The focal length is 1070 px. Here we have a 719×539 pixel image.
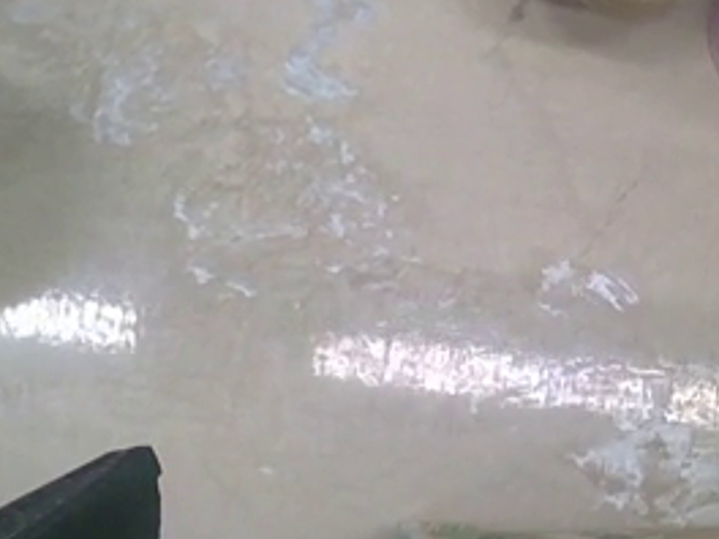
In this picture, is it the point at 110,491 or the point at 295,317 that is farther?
the point at 295,317

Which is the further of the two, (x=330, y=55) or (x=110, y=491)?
(x=330, y=55)

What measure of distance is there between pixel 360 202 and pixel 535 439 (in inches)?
4.99

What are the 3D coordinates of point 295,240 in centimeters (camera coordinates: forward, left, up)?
(45.6, 2.6, 1.2)

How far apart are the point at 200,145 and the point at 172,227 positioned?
0.04 m

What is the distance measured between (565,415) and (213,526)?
6.04 inches

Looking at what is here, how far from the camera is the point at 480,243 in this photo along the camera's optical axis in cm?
46.4

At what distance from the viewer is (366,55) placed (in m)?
0.47

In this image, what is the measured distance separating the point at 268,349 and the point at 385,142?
10.2 centimetres

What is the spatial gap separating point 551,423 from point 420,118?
145 millimetres

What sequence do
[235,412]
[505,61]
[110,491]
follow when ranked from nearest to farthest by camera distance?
[110,491], [235,412], [505,61]

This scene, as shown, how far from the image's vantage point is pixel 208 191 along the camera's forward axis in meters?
0.46

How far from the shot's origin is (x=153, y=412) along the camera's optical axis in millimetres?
441

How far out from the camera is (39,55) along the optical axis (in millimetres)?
459

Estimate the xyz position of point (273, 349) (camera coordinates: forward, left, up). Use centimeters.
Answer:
(44.9, 3.4, -3.3)

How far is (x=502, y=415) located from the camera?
1.488 ft

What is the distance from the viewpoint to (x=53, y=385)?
1.439 ft

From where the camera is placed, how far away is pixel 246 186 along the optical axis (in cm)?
45.8

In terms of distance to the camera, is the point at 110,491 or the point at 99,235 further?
the point at 99,235

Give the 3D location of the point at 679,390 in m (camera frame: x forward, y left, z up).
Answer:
(0.462, -0.144, -0.055)

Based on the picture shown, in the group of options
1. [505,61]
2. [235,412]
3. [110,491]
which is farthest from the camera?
[505,61]

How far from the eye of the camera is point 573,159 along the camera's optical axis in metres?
0.47

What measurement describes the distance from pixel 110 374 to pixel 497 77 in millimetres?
208
